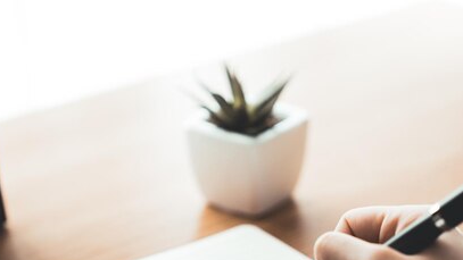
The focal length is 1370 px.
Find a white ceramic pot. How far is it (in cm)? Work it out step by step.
Pixel: (248, 162)
Edges: (193, 170), (304, 151)
Size in the image = √((304 − 193)² + (170 − 151)²) = 113 px
Actual size ≈ 6.3 cm
Distance = focal length × actual size / size in the image = 1370 × 6.3 / 113 = 76.4 cm
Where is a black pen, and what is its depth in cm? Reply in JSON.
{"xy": [454, 210], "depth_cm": 57.8}
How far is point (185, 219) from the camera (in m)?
0.788
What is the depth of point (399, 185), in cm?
81.3
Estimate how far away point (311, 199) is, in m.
0.802
